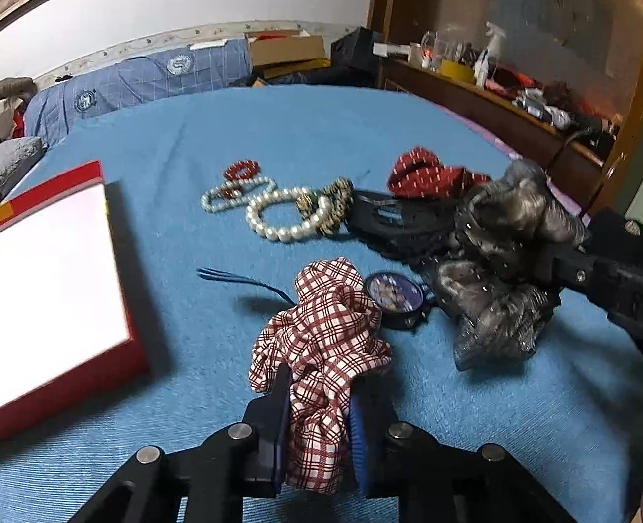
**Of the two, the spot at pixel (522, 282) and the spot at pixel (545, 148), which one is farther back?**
The spot at pixel (545, 148)

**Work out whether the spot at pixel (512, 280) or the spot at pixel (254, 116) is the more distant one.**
The spot at pixel (254, 116)

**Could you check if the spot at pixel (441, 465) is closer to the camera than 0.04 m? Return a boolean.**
False

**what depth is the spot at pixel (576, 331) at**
0.178 m

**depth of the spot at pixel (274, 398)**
0.091 m

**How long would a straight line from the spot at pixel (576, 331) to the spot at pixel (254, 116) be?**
0.497 m

